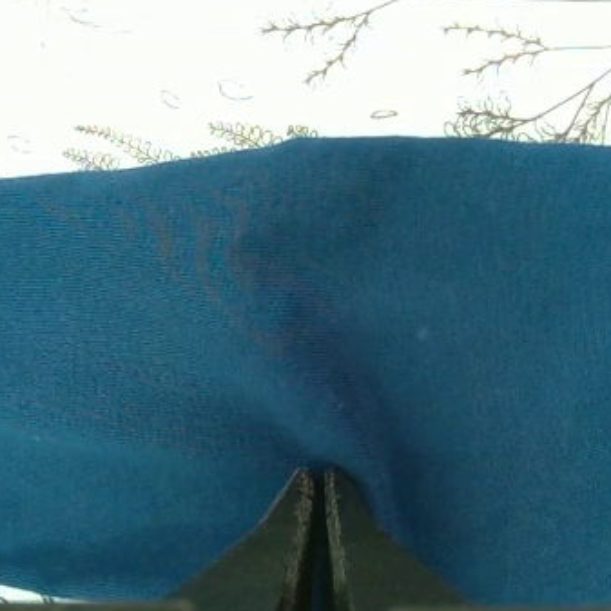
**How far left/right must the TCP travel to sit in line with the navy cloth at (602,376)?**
Something like 5.2 cm right.

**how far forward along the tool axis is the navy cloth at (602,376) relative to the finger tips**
Around 0.6 cm to go.

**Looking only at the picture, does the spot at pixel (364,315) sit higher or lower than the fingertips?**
The spot at pixel (364,315) is higher in the picture.

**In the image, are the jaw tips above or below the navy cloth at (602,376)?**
In the image, the jaw tips are below the navy cloth at (602,376).

